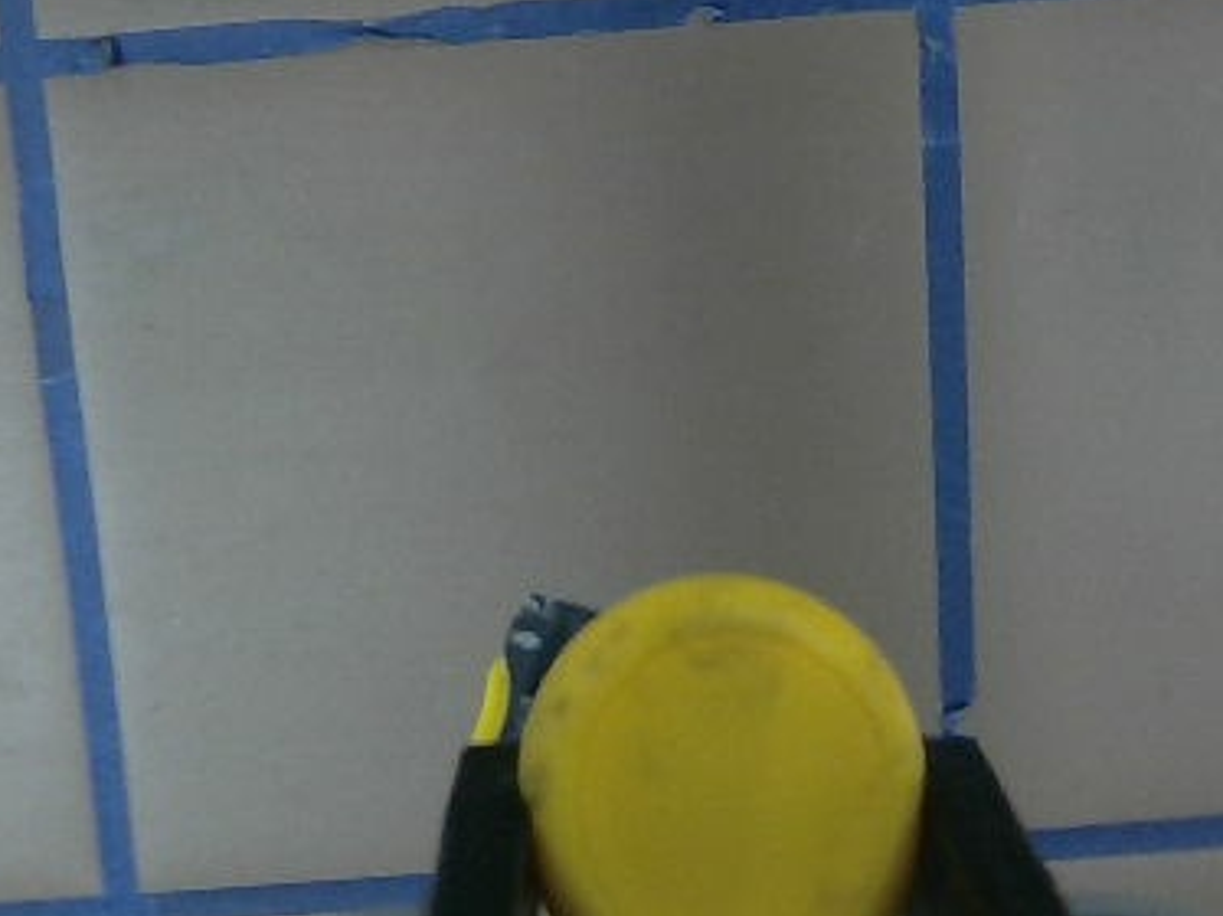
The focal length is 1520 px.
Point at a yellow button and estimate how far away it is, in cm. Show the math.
Position in the image: (724, 754)
Opposite edges: (528, 799), (917, 799)
Span in the image = 917 - 528 = 389 px
True span: about 3.7 cm
Depth = focal length * true span / span in the image = 1520 * 3.7 / 389 = 14.5 cm
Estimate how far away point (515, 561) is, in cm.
41.9
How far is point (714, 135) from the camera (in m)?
0.40
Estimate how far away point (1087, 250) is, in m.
0.40
